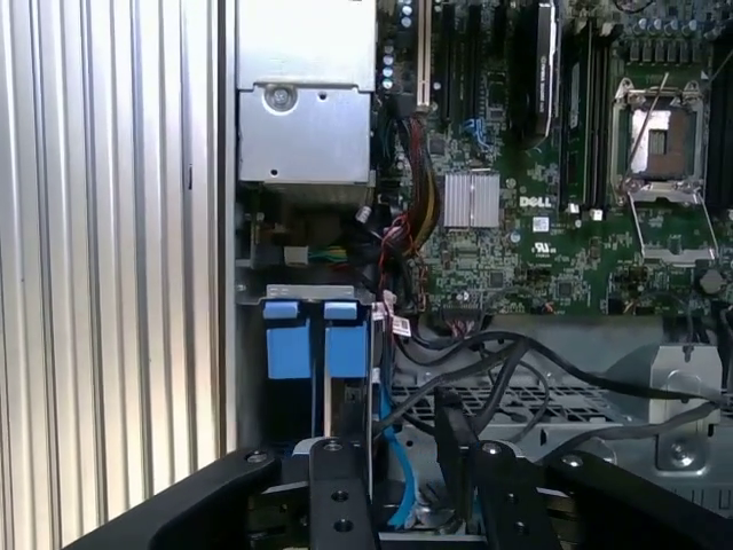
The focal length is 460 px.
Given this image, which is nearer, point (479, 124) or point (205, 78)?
point (479, 124)

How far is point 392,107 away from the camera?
300 millimetres

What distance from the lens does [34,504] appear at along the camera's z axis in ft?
1.236

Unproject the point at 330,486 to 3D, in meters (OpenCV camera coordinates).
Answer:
(-0.008, 0.044, 0.097)

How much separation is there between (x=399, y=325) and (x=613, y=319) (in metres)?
0.202

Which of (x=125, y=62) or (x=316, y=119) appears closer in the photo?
(x=316, y=119)

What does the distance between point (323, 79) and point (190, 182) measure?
20.4 centimetres

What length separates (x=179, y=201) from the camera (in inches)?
14.73

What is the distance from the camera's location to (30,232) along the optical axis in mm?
366

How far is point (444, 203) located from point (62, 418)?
0.362m

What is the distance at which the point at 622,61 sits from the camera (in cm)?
36.0

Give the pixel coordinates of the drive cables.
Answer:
[504,356]

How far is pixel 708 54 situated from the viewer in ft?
1.190

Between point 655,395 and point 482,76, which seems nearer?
point 655,395

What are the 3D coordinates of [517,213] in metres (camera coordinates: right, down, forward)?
(0.123, -0.055, 0.367)

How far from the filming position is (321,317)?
0.783 ft

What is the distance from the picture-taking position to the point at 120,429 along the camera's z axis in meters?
0.378

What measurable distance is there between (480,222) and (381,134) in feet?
0.341
